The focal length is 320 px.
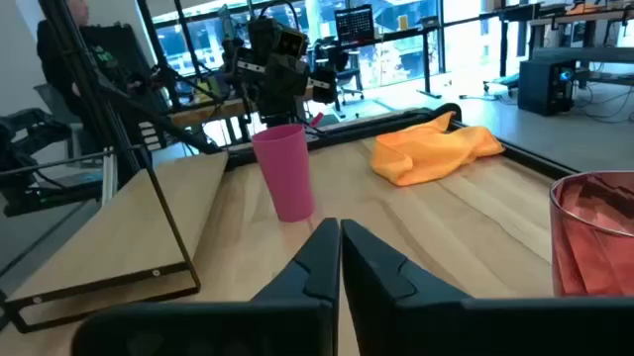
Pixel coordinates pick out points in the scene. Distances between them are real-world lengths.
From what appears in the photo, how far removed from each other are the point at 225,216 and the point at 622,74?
14.805ft

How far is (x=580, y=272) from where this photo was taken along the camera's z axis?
0.695 feet

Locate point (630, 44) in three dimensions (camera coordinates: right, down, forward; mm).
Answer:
(3096, -1311, 3132)

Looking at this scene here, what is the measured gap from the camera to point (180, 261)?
1.170 feet

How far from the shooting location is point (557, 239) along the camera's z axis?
0.734ft

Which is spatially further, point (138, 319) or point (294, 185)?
point (294, 185)

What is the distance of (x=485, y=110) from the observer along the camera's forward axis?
3.95 m

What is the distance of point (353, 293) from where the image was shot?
0.09 metres

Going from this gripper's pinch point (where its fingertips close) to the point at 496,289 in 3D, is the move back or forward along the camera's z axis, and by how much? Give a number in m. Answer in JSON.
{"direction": "forward", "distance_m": 0.191}

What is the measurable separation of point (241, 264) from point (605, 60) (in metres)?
3.96

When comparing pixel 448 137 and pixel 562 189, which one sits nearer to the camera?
pixel 562 189

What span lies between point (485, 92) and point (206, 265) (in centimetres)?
510.1

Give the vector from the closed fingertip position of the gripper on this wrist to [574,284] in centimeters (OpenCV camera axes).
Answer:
(16.8, 5.5, 10.9)

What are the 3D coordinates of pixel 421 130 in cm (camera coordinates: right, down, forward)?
(20.8, -9.3, 62.6)

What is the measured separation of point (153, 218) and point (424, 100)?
173.19 inches

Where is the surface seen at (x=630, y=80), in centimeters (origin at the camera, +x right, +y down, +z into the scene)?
(322.7, -99.2, 325.8)

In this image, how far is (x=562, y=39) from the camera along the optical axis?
360.8 cm

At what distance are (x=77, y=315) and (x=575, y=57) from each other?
4313mm

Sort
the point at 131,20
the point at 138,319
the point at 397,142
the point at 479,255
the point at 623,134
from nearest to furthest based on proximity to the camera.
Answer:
the point at 138,319, the point at 479,255, the point at 397,142, the point at 623,134, the point at 131,20

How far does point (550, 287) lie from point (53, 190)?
939 millimetres

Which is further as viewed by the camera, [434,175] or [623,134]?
[623,134]

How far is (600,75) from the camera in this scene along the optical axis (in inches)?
134.41

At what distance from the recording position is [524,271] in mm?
314

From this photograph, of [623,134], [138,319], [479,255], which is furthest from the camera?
[623,134]

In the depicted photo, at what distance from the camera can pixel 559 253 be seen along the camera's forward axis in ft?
0.74

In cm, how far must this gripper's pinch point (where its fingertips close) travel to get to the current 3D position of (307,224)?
36.2

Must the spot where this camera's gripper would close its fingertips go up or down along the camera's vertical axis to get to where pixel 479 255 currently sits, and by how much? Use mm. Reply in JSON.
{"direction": "down", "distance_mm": 66}
